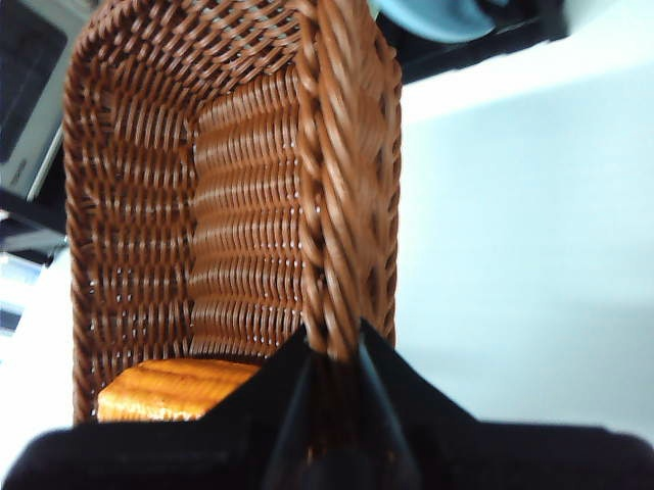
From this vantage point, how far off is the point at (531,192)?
Approximately 34.3 centimetres.
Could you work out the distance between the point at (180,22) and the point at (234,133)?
Around 5.5 centimetres.
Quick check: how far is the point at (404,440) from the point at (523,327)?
About 25.8 centimetres.
